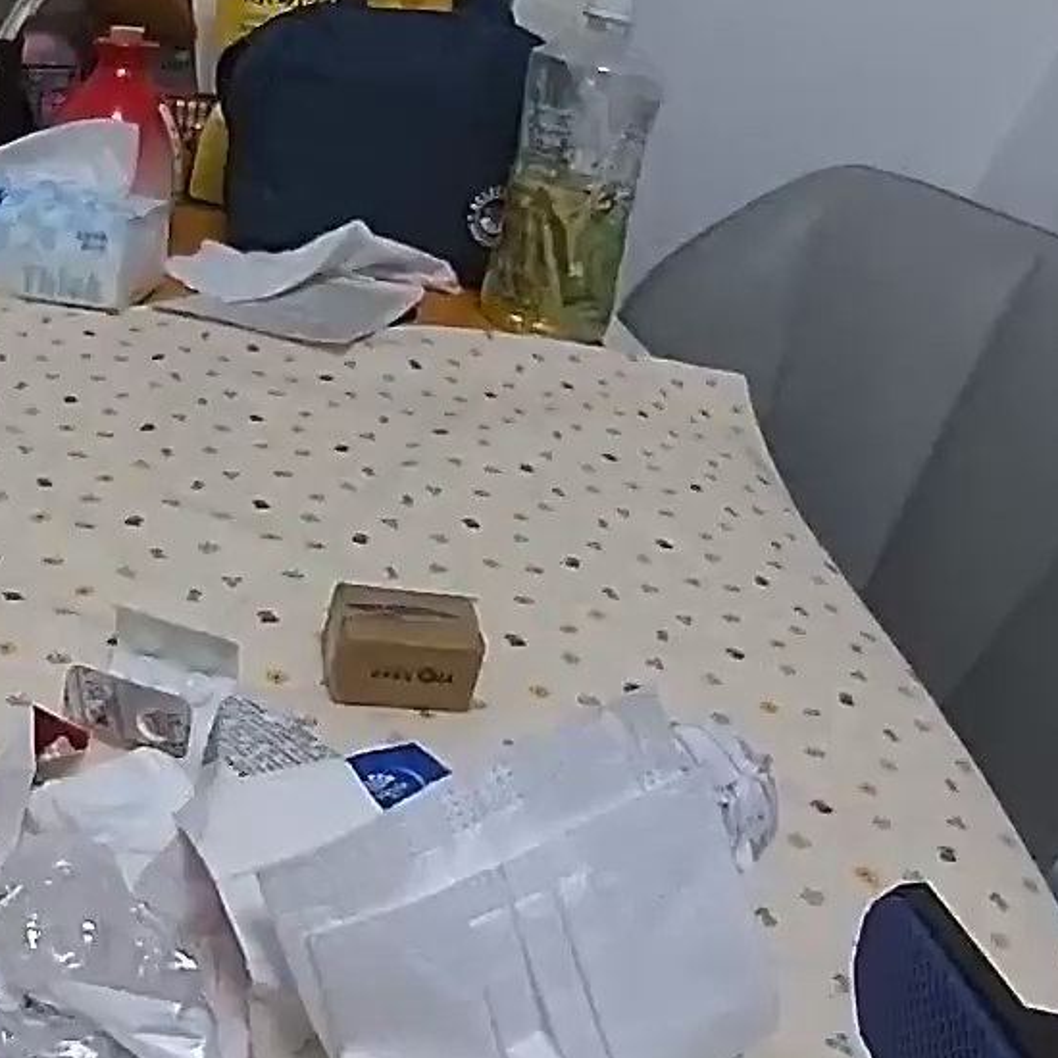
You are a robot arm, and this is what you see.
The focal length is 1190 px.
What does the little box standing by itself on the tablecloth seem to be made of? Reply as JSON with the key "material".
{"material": "cardboard"}
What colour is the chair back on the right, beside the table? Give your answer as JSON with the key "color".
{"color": "grey"}
For the navy bag seen at x=376, y=110 and the small brown box seen at x=403, y=643, whose distance to the camera is larger? Format: JSON
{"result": "navy bag"}
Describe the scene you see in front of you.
You are looking at a table covered with a cream cloth patterned with small scattered motifs, with a small brown box standing on it. Crumpled white packaging, paper and clear plastic are piled in the near left part of the view. At the far side are a pack of tissues, a dark bag, a red bottle and a clear bottle holding greenish-yellow contents, with a grey chair to the right.
Would you mind estimating how wide the small brown box seen at x=403, y=643 is, in centimeters? Format: JSON
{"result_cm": 5.2}
